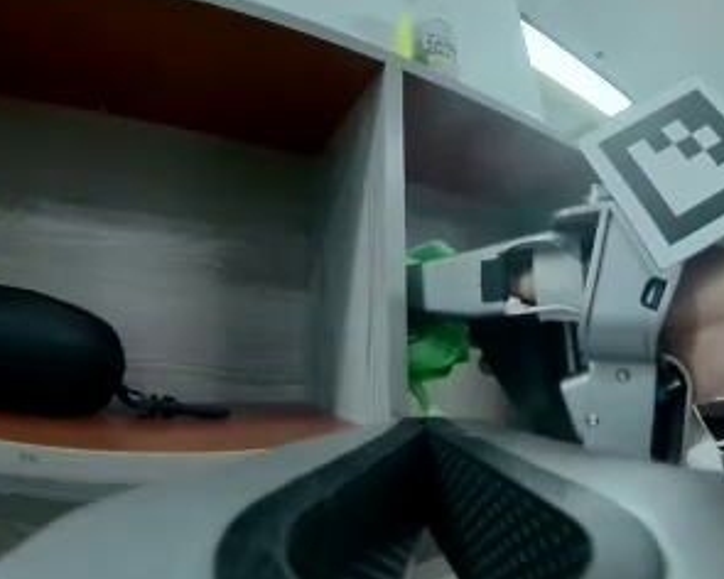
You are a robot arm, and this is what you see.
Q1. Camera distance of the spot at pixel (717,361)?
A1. 4.2 in

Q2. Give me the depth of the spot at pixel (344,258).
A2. 8.9 in

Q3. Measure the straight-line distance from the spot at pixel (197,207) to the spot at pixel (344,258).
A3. 5.0 in

